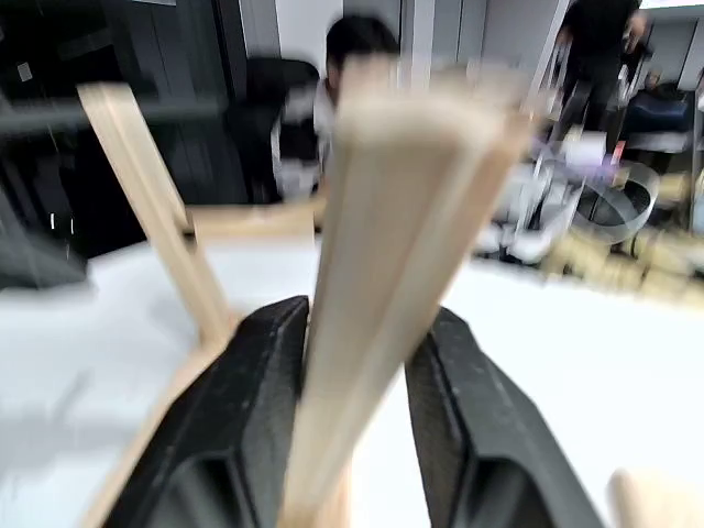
Query: What depth would a depth sensor at the camera report for the spot at pixel x=363, y=342 in cm?
Result: approximately 7.0 centimeters
Query: How much distance separates the camera from the spot at pixel x=453, y=345 in cm?
Result: approximately 6.7 centimeters
Query: Less than 10 centimeters from the camera: is that where the spot at pixel x=675, y=502 is? True or false?
Result: false
Query: Distance of the spot at pixel x=226, y=354 from camera < 10 centimeters? True or false?
Result: true
Query: What's the distance between the spot at pixel x=414, y=287 and the spot at pixel x=675, y=502 in cm?
Result: approximately 24.4 centimeters
Query: In this picture, how far from the camera is the spot at pixel x=414, y=287 in cm?
Result: approximately 6.3 centimeters
Query: camera to the spot at pixel x=201, y=253 longer than camera to the spot at pixel x=362, y=334? True or false?
Result: true
